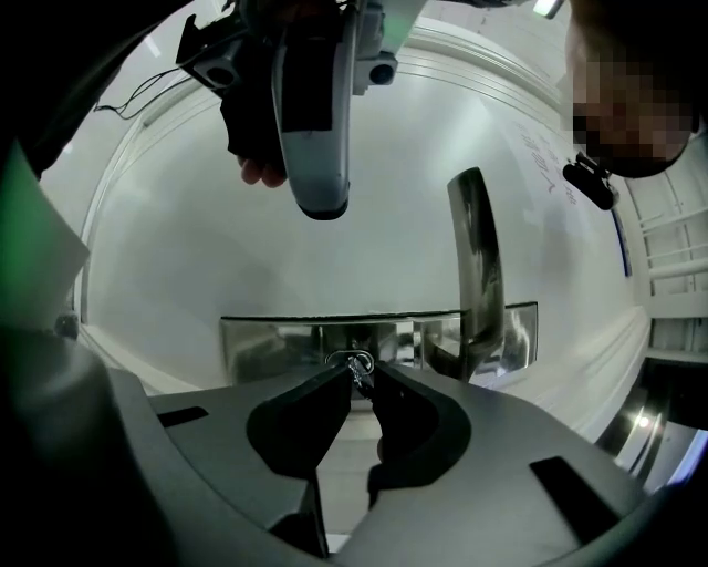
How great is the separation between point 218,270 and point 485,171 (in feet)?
1.10

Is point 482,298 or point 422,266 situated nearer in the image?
point 482,298

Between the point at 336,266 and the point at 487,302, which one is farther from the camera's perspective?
the point at 336,266

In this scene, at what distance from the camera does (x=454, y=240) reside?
14.8 centimetres

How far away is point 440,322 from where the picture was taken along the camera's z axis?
125 mm

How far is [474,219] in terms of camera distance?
7.3 centimetres

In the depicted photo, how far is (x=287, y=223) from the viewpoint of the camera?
6.19 inches

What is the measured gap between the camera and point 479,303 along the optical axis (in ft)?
0.24

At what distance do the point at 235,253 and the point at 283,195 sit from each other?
0.08 m

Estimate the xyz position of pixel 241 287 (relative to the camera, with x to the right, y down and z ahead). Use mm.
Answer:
(-118, 6, 151)

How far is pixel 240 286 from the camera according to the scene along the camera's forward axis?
15.2cm

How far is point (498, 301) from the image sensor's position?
6.6 centimetres

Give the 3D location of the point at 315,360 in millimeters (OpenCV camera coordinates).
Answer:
(-34, 65, 129)

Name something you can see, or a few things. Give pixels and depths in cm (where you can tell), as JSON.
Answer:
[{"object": "pale door", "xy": [198, 243]}, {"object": "shiny lock plate", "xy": [278, 338], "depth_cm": 13.6}, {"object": "key", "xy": [357, 366]}, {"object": "lever door handle", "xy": [475, 254], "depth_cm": 7.5}]

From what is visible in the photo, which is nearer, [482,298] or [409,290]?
[482,298]

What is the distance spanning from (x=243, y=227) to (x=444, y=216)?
213 mm

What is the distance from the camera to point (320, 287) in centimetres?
14.8

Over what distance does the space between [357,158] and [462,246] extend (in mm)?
153
